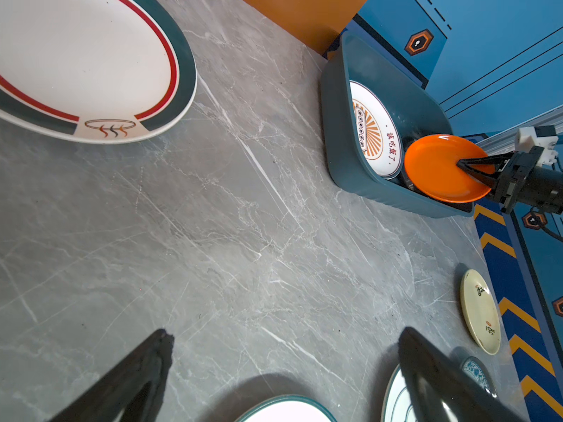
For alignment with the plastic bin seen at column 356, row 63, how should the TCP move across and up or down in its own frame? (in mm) Right by 130 millimetres and up by 112 millimetres.
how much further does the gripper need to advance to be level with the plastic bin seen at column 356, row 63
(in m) Around 0.413 metres.
